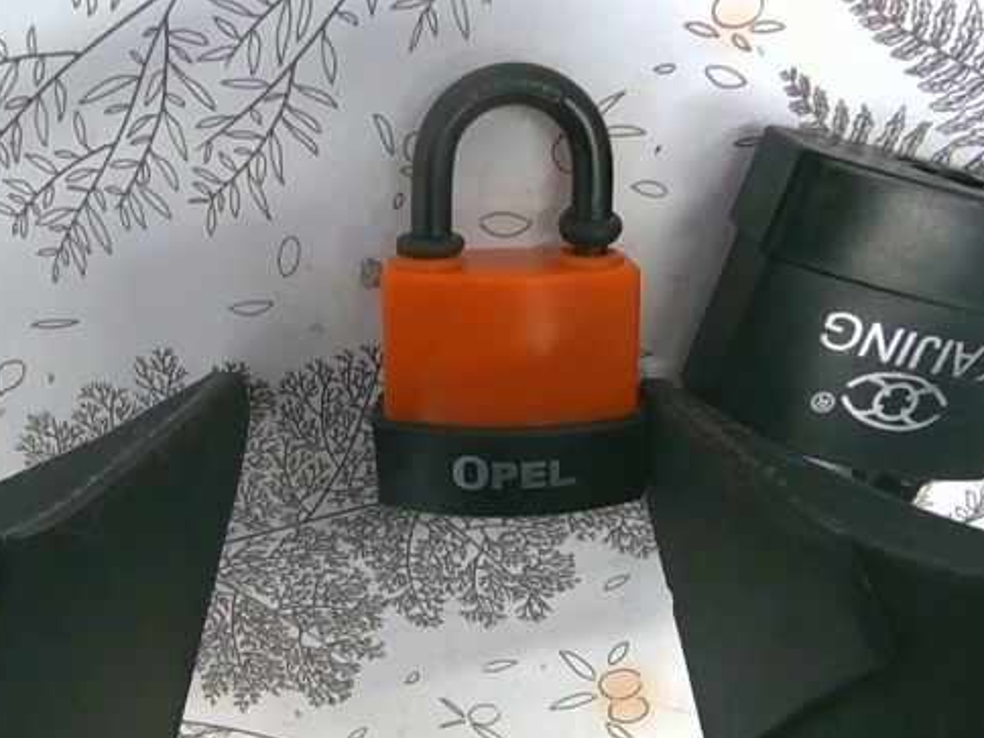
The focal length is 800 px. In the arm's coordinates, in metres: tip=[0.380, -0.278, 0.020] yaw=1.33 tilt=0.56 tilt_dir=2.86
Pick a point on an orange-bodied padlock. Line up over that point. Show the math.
Orange-bodied padlock: pixel (509, 403)
Where the gripper would land: (438, 394)
Gap right in the image ≈ 0.011 m
Gap up in the image ≈ 0.008 m
Image right, in the arm's axes = (cos(yaw), sin(yaw)) = (cos(1.33), sin(1.33)) = (0.238, 0.971)
Image up, in the arm's axes = (-sin(yaw), cos(yaw)) = (-0.971, 0.238)
Move = gap right · image right + gap up · image up = 0.011 · (0.238, 0.971) + 0.008 · (-0.971, 0.238) = (-0.005, 0.013) m
Target = tip + move = (0.380, -0.278) + (-0.005, 0.013) = (0.375, -0.265) m
Distance to move = √((-0.005)² + 0.013²) = 0.014 m
Lined up before the move (within 0.02 m)? 0.014 < 0.02, so yes
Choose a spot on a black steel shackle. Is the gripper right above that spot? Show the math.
Black steel shackle: pixel (590, 224)
Where the gripper would land: (438, 394)
Gap right in the image ≈ 0.024 m
Gap up in the image ≈ 0.035 m
Image right, in the arm's axes = (cos(yaw), sin(yaw)) = (cos(1.33), sin(1.33)) = (0.238, 0.971)
Image up, in the arm's axes = (-sin(yaw), cos(yaw)) = (-0.971, 0.238)
Move = gap right · image right + gap up · image up = 0.024 · (0.238, 0.971) + 0.035 · (-0.971, 0.238) = (-0.028, 0.032) m
Target = tip + move = (0.380, -0.278) + (-0.028, 0.032) = (0.352, -0.246) m
Distance to move = √((-0.028)² + 0.032²) = 0.043 m
Lined up (within 0.02 m)? 0.043 ≥ 0.02, so no
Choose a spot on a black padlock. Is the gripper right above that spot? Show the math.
Black padlock: pixel (901, 299)
Where the gripper would land: (438, 394)
Gap right in the image ≈ 0.067 m
Gap up in the image ≈ 0.028 m
Image right, in the arm's axes = (cos(yaw), sin(yaw)) = (cos(1.33), sin(1.33)) = (0.238, 0.971)
Image up, in the arm's axes = (-sin(yaw), cos(yaw)) = (-0.971, 0.238)
Move = gap right · image right + gap up · image up = 0.067 · (0.238, 0.971) + 0.028 · (-0.971, 0.238) = (-0.011, 0.072) m
Target = tip + move = (0.380, -0.278) + (-0.011, 0.072) = (0.369, -0.206) m
Distance to move = √((-0.011)² + 0.072²) = 0.073 m
Lined up (within 0.02 m)? 0.073 ≥ 0.02, so no
